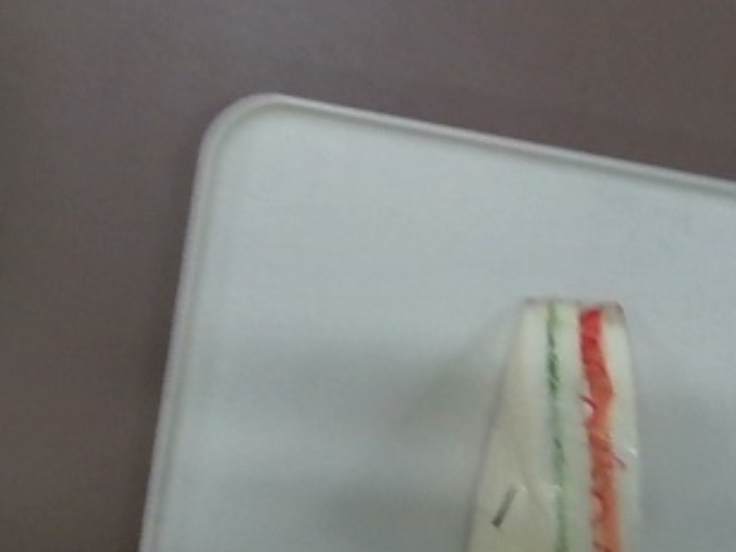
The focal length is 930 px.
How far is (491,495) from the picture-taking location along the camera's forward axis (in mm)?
446

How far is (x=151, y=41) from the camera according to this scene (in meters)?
0.429

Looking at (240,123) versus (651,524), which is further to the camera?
(651,524)

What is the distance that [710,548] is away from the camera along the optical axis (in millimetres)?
460

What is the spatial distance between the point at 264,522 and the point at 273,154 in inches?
7.07

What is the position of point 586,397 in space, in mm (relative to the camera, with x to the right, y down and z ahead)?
(103, 57, 432)

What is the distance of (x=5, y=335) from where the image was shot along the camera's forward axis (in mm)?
446

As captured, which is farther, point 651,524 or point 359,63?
point 651,524

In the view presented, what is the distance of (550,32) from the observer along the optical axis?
0.429m

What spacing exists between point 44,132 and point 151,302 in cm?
9.2

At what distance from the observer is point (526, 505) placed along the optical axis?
0.436 meters

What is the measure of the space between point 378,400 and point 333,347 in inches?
1.34

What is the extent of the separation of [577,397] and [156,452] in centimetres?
20.2

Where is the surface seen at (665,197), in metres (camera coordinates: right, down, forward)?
(0.142, -0.037, 0.438)

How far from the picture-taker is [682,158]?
436 millimetres

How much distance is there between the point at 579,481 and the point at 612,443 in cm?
2.4

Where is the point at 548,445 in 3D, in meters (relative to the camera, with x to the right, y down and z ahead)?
(0.085, 0.080, 0.433)

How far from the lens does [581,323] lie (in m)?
0.441

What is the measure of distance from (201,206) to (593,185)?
18.4 centimetres

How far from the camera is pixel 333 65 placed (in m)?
0.431
